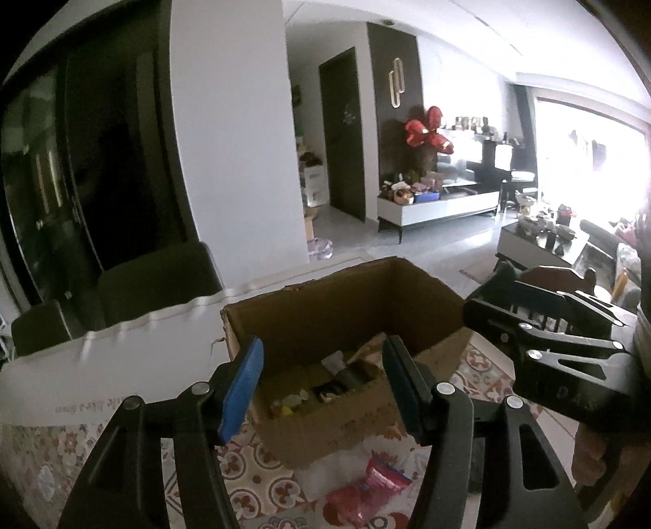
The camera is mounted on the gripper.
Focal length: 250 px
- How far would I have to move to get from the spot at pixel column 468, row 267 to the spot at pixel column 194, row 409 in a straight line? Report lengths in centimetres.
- I'd say 225 centimetres.
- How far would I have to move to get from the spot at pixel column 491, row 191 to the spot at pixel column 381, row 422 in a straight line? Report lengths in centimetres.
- I'd say 356 centimetres.
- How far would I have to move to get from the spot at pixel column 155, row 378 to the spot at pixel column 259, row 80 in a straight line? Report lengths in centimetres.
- I'd say 128 centimetres.
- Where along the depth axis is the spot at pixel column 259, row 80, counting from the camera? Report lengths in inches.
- Somewhere near 36 inches.
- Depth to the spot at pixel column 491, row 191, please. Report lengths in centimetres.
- About 268 centimetres.
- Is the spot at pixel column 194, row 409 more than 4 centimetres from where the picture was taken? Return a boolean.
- true
